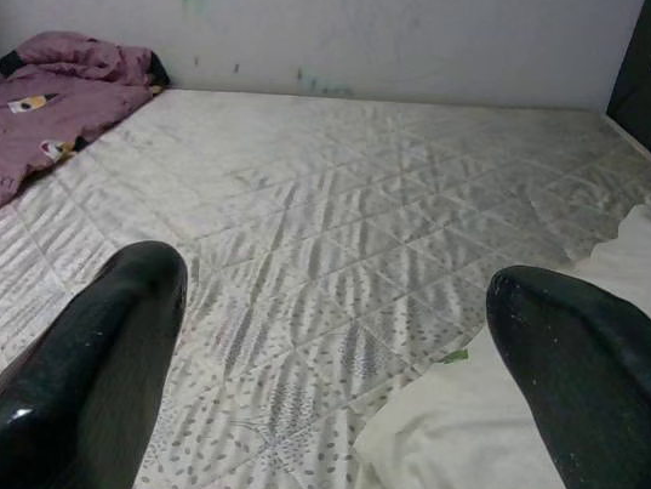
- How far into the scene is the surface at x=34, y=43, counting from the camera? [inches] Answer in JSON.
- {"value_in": 54.3}
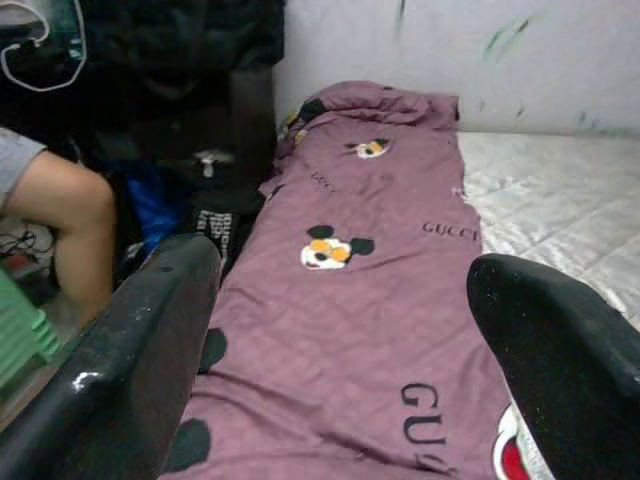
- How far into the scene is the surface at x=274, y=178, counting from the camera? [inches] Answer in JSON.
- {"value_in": 49.3}
